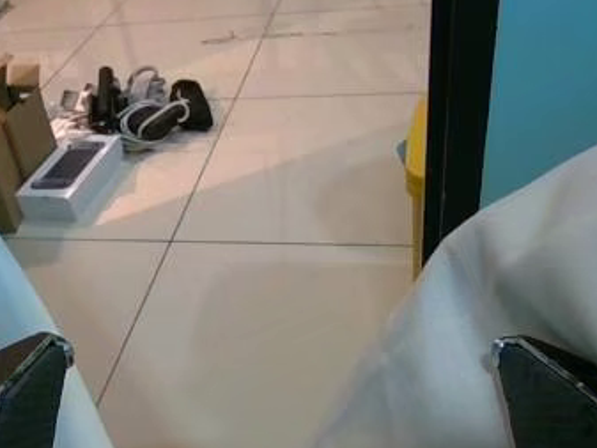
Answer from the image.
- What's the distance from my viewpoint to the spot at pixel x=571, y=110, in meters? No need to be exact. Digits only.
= 0.44
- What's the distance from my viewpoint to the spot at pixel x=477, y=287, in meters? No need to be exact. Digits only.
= 0.12
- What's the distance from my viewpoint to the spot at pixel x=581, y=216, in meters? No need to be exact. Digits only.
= 0.10
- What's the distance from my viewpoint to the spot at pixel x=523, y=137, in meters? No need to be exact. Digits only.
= 0.46
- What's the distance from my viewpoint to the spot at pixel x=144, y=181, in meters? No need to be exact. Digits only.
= 1.45
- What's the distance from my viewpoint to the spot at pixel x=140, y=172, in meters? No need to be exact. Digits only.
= 1.48
